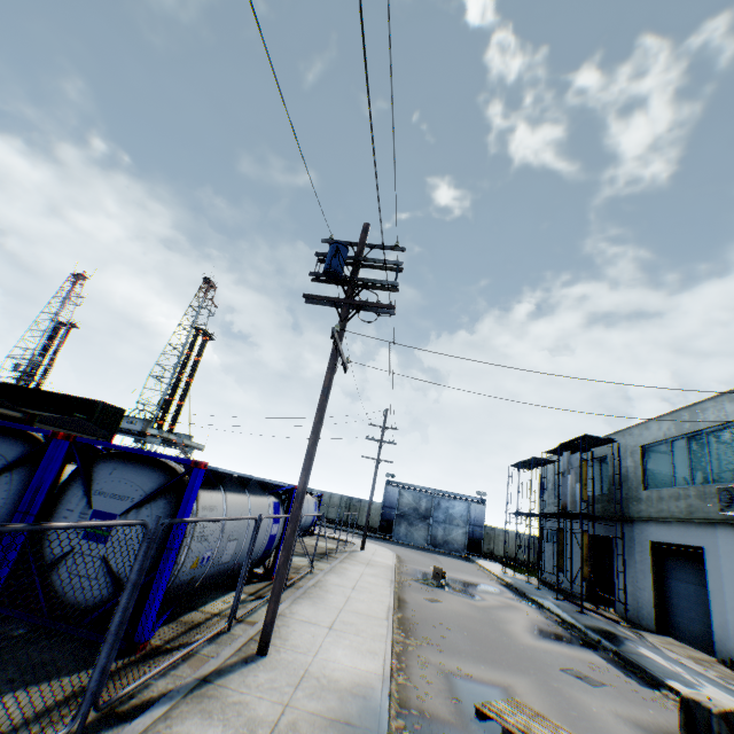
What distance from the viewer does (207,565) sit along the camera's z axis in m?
7.78

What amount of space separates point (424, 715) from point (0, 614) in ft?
24.0

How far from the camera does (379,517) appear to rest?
4225 centimetres

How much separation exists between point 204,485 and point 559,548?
22.3 metres

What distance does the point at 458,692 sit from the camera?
7285mm

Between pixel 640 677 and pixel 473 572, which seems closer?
pixel 640 677

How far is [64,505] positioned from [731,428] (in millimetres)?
21920

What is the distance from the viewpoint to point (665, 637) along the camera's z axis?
54.1 ft

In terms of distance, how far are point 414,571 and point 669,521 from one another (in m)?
13.1

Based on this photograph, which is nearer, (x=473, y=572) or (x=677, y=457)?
(x=677, y=457)

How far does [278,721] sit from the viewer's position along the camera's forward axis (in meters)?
4.85

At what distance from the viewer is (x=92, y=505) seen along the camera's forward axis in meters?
6.73

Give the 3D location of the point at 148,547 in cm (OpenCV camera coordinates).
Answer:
(-270, 223, 453)

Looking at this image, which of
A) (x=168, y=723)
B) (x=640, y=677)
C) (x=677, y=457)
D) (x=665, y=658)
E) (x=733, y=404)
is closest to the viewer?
(x=168, y=723)

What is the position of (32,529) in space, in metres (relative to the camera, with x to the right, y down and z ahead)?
(-2.77, 1.35, 3.04)

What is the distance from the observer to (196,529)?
707 cm

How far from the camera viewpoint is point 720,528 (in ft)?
47.8

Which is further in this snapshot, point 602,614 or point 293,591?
point 602,614

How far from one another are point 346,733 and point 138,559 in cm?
363

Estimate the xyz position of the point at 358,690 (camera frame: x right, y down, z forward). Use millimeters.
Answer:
(-143, 5376, 6090)

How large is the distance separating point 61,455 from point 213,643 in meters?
4.59

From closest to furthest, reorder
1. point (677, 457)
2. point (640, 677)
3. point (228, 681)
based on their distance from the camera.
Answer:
point (228, 681), point (640, 677), point (677, 457)

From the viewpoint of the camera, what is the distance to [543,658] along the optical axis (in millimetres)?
10469
